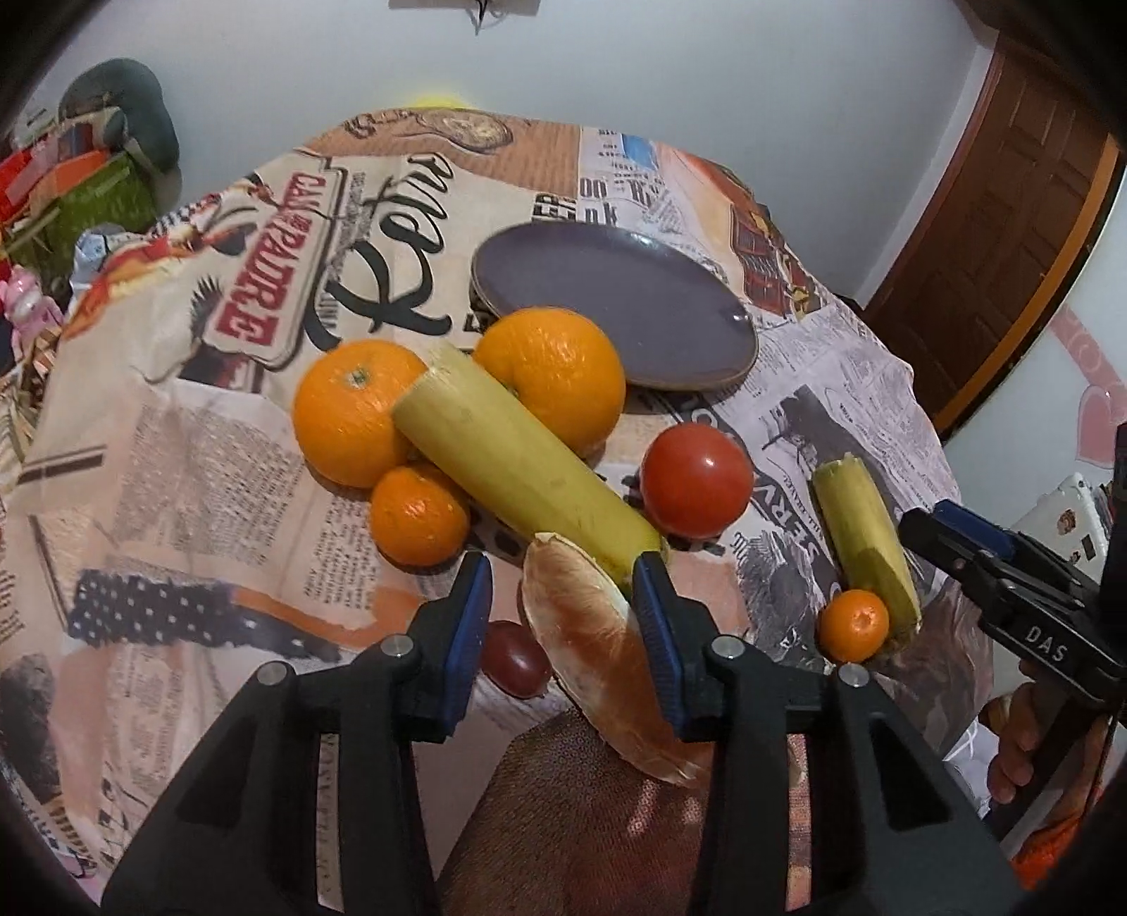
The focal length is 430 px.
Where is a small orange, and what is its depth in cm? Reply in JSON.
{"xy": [420, 516], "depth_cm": 13.8}
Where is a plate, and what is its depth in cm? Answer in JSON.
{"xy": [678, 329], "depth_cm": 27.7}
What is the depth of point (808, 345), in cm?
31.5
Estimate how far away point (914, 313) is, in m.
1.497
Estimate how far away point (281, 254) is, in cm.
22.9
